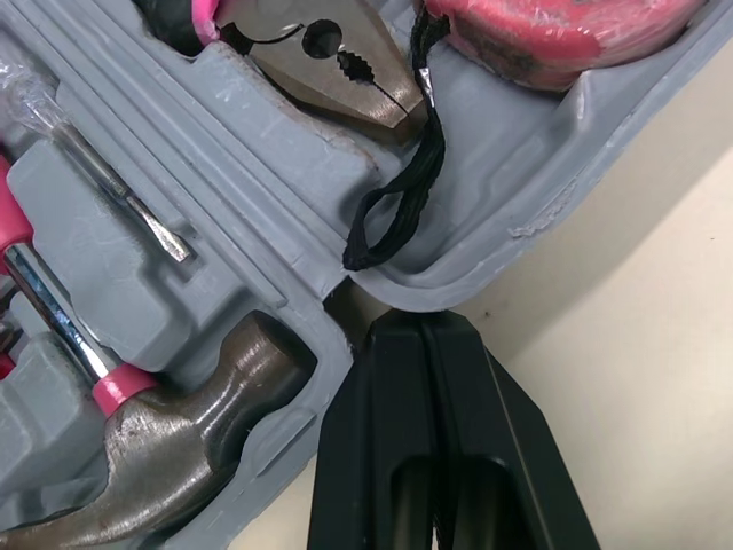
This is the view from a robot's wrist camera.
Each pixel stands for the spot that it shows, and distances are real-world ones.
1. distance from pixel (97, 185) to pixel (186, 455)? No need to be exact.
Best guess: 7 cm.
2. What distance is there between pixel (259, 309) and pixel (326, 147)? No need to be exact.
Roughly 4 cm in a straight line.
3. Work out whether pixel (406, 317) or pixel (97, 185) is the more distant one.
Pixel (97, 185) is deeper.
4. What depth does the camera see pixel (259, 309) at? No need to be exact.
I'd say 10 cm.
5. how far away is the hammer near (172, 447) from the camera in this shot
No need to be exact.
The camera is 10 cm from the hammer near (172, 447).
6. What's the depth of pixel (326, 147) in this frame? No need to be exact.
Around 10 cm.
